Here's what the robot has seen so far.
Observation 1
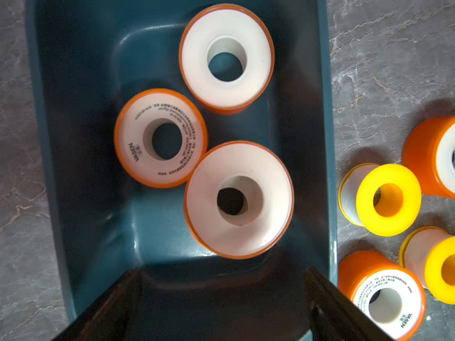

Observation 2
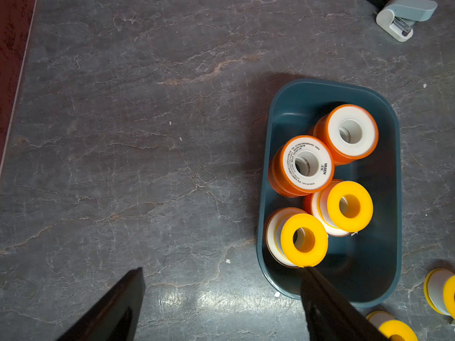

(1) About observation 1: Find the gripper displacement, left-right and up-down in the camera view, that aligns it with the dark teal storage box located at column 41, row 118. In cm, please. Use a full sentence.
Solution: For the TCP to aim directly at the dark teal storage box located at column 41, row 118, the required in-plane correction is 10.0 cm left and 6.4 cm up.
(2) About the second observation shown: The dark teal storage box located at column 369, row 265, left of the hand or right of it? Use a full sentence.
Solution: Horizontally, the dark teal storage box located at column 369, row 265 is offset from the gripper to the right.
